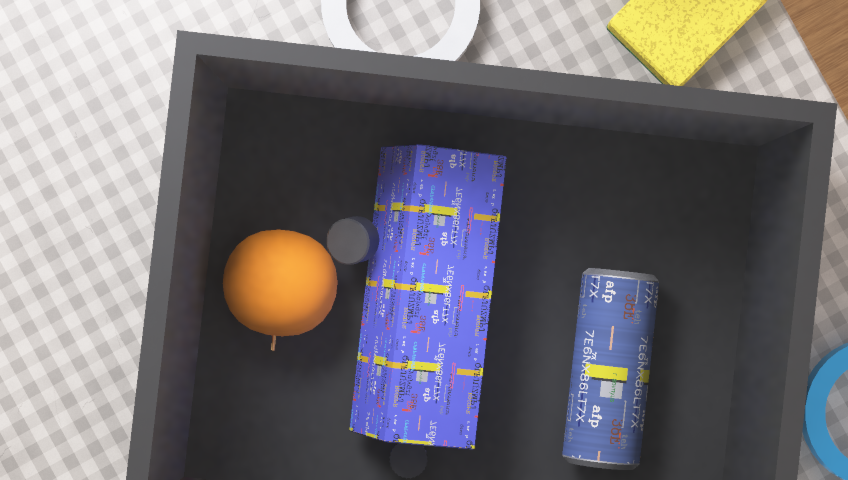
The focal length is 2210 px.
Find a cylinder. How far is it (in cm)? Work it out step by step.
Pixel: (352, 240)
Opposite edges: (327, 246), (378, 234)
Span in the image = √((378 − 327)² + (246 − 234)²) = 52 px
Physical span ≈ 3.6 cm
Distance = focal length × physical span / span in the image = 2210 × 3.6 / 52 = 153.0 cm
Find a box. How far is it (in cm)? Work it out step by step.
Pixel: (428, 296)
Opposite edges: (411, 443), (444, 148)
Span in the image = √((444 − 411)² + (443 − 148)²) = 297 px
Physical span ≈ 19.6 cm
Distance = focal length × physical span / span in the image = 2210 × 19.6 / 297 = 145.8 cm
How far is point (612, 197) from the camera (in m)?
1.544
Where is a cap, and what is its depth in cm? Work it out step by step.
Pixel: (408, 459)
Opposite edges: (390, 459), (426, 462)
Span in the image = √((426 − 390)² + (462 − 459)²) = 36 px
Physical span ≈ 2.5 cm
Distance = focal length × physical span / span in the image = 2210 × 2.5 / 36 = 153.5 cm
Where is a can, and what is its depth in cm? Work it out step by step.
Pixel: (610, 369)
Opposite edges: (600, 467), (621, 271)
Span in the image = √((621 − 600)² + (467 − 271)²) = 197 px
Physical span ≈ 13.3 cm
Distance = focal length × physical span / span in the image = 2210 × 13.3 / 197 = 149.2 cm
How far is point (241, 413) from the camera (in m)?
1.541
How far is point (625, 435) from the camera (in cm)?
149.1
